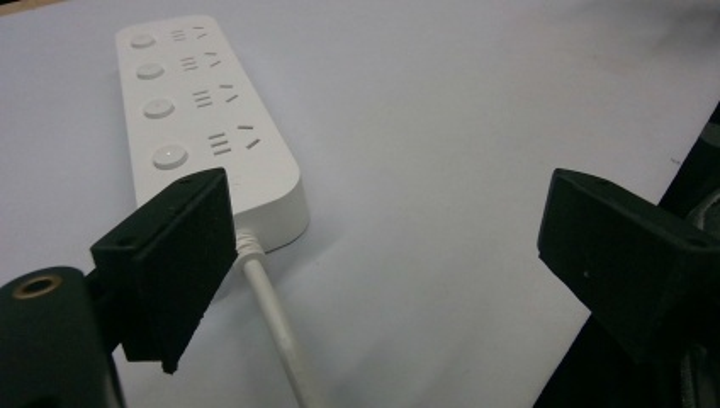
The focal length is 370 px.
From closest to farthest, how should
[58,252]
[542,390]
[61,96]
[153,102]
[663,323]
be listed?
[663,323] → [542,390] → [58,252] → [153,102] → [61,96]

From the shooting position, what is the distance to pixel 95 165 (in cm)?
21.2

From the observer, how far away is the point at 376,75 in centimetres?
28.0

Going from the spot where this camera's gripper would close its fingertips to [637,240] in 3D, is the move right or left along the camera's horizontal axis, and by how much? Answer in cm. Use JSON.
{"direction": "right", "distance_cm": 4.3}

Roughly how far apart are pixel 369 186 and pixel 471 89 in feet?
0.405

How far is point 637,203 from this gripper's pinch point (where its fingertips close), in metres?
0.060

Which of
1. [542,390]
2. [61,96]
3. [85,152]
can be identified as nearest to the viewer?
[542,390]

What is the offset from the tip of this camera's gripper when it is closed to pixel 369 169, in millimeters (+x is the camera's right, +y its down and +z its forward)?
(-5, -22, 99)

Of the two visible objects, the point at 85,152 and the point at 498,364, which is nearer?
the point at 498,364

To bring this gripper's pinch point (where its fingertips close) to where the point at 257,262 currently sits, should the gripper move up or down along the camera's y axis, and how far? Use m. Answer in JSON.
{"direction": "down", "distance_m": 0.021}

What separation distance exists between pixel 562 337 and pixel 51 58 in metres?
0.408

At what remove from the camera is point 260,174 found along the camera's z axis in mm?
164

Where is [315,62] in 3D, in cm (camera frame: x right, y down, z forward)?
(-3.6, -11.4, 29.5)

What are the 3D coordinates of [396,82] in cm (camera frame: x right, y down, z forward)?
(2.7, -9.0, 27.3)

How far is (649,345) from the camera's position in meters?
0.068

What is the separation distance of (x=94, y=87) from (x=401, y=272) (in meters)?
0.267

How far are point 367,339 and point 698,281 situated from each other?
0.352 ft

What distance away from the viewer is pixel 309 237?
0.179 meters

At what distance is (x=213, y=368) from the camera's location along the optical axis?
0.454 feet

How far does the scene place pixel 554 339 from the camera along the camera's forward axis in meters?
0.145

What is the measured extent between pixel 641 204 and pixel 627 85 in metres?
0.254

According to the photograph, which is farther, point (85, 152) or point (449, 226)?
point (85, 152)

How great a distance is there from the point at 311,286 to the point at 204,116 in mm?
106

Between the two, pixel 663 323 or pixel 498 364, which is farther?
pixel 498 364

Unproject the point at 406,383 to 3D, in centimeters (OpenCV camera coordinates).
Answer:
(1.7, 6.6, 13.5)

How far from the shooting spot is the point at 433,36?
0.324 metres

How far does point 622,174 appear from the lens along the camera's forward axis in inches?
8.13
